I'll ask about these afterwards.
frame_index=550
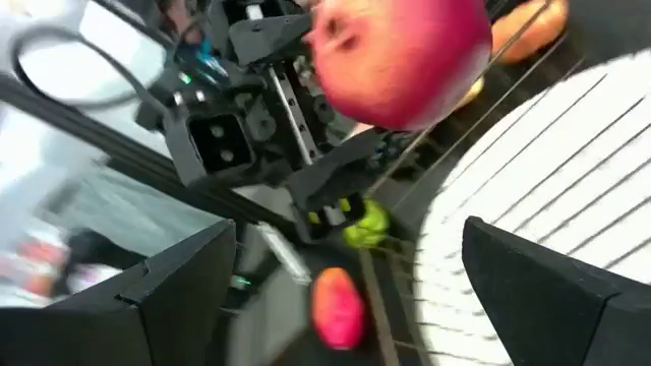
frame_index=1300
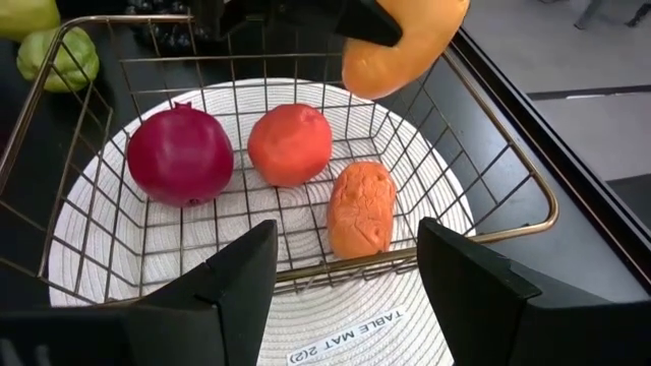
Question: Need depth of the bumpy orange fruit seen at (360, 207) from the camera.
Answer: 25.1 cm

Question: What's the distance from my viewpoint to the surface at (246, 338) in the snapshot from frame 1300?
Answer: 7.4 cm

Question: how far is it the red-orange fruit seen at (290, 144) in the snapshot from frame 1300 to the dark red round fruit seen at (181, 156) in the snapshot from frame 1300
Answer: 8.2 cm

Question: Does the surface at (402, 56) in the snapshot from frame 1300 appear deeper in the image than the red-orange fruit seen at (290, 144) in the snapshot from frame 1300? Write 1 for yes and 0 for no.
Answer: 0

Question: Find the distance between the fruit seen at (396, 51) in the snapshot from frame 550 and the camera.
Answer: 13.6 cm

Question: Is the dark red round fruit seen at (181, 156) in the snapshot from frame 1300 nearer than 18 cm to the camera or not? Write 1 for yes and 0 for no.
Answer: 0

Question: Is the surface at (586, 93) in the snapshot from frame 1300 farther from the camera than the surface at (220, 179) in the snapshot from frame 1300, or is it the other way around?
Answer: The surface at (586, 93) in the snapshot from frame 1300

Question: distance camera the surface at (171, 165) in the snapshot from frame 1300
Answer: 24.3 cm

